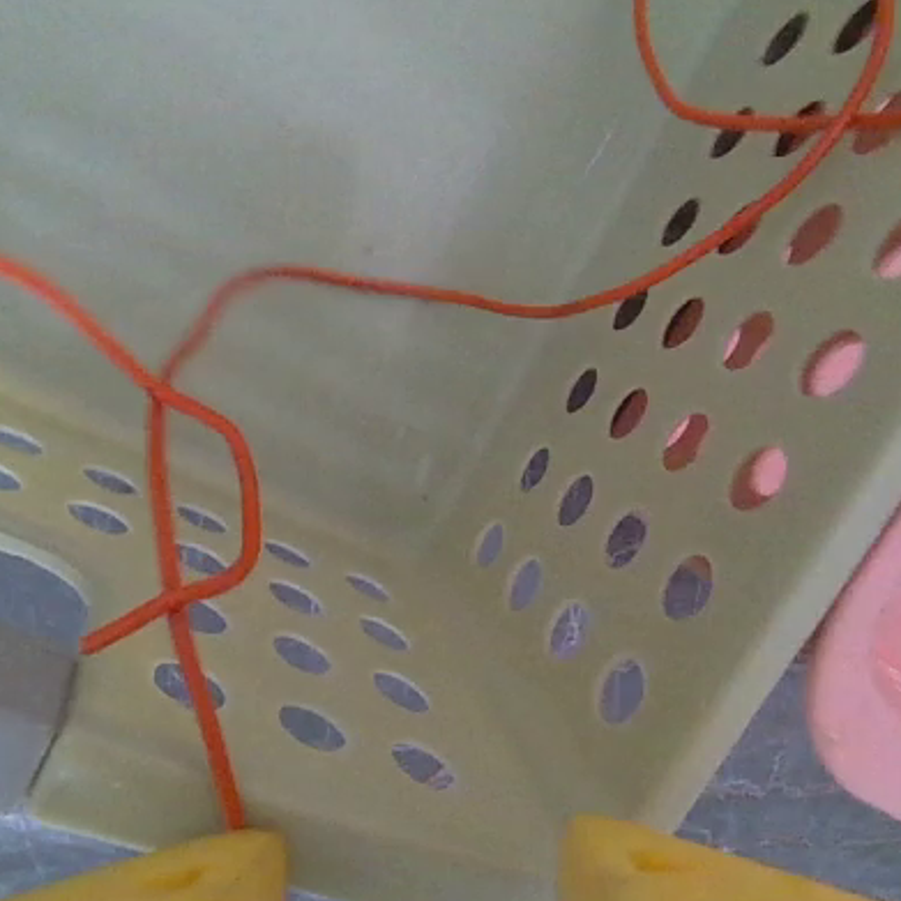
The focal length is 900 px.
Would panning the wrist camera slightly left bring the perforated yellow-green basket at pixel (623, 503) nearer the image centre?
no
If the perforated yellow-green basket at pixel (623, 503) were knocked straight sideways toward the farther of the photo's left and right edges, which edge would it head for, right or left?
left
